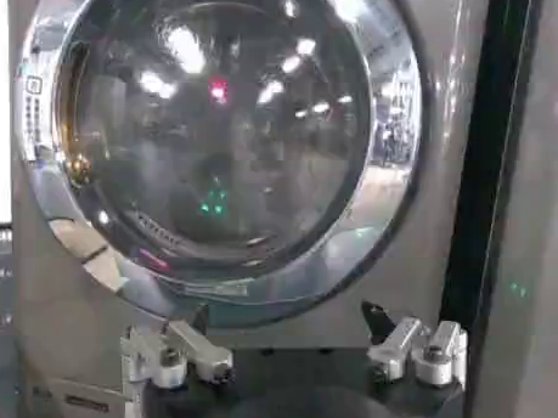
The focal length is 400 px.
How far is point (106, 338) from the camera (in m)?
0.62
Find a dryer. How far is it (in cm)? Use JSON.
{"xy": [240, 118], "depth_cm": 59.9}
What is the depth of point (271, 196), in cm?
60.8
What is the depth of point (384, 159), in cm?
54.4
